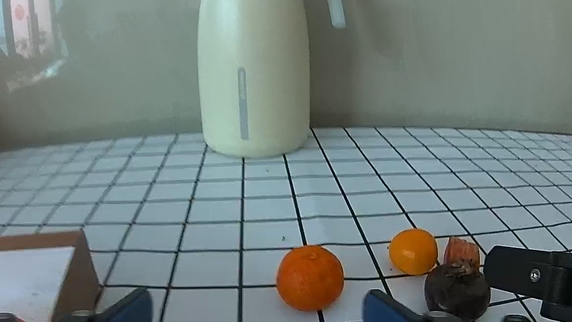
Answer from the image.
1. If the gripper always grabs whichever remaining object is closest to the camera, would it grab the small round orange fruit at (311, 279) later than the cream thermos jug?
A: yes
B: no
B
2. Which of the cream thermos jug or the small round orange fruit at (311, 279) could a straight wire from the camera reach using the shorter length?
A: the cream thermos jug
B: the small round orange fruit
B
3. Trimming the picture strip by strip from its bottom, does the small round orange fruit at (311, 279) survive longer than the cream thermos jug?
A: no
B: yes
A
